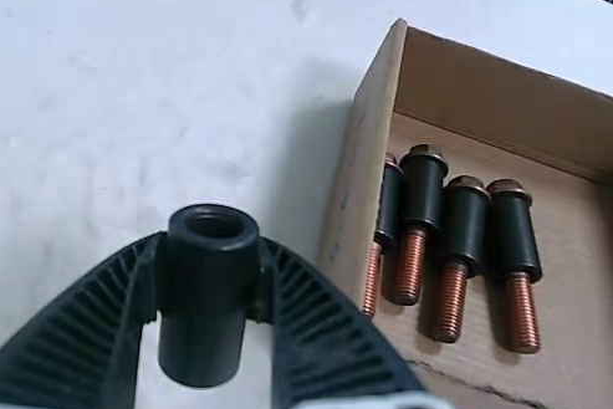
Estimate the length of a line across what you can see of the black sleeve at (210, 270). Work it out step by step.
Real size ≈ 4.3 cm
Opposite edges: (202, 386), (215, 204)
Apparent size = √((215 - 202)² + (386 - 204)²) = 182 px
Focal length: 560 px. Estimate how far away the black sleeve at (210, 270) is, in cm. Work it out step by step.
Depth = focal length × real size / apparent size = 560 × 4.3 / 182 = 13.2 cm
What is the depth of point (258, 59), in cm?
29.5
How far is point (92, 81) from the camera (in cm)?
26.2
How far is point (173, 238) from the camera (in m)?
0.12
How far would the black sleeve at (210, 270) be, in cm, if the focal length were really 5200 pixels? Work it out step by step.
Depth = focal length × real size / apparent size = 5200 × 4.3 / 182 = 122.9 cm
